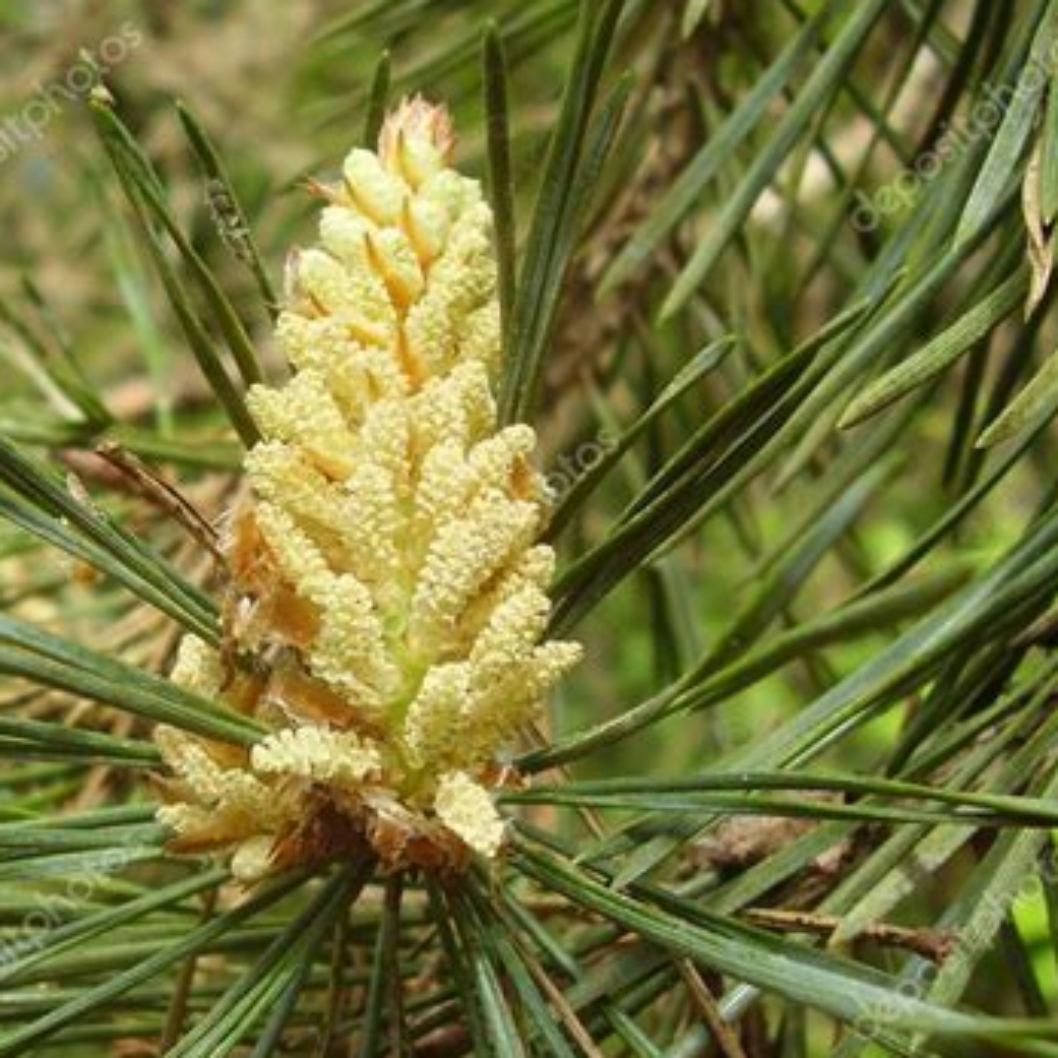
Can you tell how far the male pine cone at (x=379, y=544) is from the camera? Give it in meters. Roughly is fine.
0.17 meters.
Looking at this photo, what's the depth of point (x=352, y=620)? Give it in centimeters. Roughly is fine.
17 centimeters.
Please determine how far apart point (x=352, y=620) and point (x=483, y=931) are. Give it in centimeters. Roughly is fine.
2 centimeters.
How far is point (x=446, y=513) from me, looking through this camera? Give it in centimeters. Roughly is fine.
17 centimeters.
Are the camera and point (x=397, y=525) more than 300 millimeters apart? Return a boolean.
False
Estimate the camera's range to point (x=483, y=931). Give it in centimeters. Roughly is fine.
18 centimeters.
